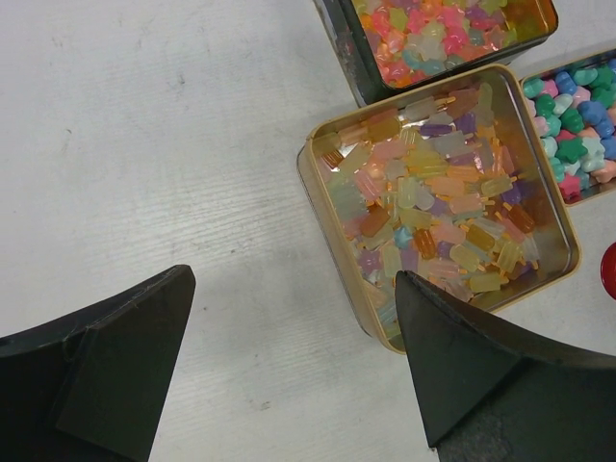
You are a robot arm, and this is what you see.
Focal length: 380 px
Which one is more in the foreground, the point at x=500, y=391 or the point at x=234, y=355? The point at x=500, y=391.
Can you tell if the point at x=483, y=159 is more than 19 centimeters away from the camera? Yes.
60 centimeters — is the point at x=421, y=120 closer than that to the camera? Yes.
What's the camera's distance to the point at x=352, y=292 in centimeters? About 31.3 centimeters.
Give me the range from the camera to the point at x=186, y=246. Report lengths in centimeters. About 30.6 centimeters.
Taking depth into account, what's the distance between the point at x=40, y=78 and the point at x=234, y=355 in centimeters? About 26.7 centimeters.
